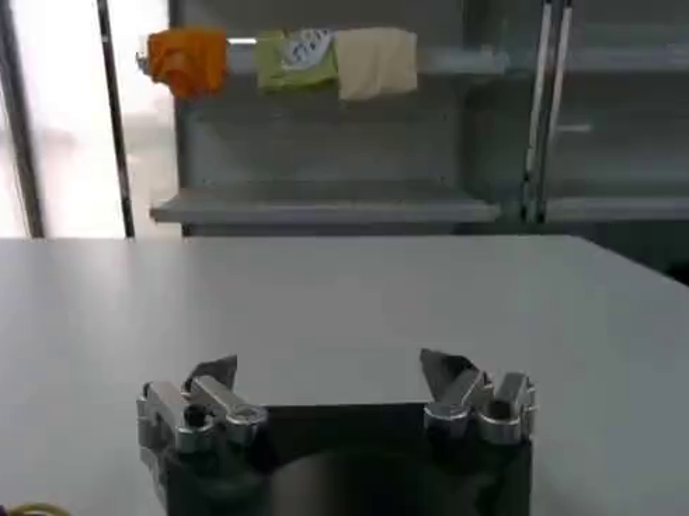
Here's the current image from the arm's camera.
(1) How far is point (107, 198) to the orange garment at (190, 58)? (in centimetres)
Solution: 93.0
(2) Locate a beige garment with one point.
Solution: (376, 60)
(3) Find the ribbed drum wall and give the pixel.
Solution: Not found.
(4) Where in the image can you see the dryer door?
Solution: Can't see any dryer door.
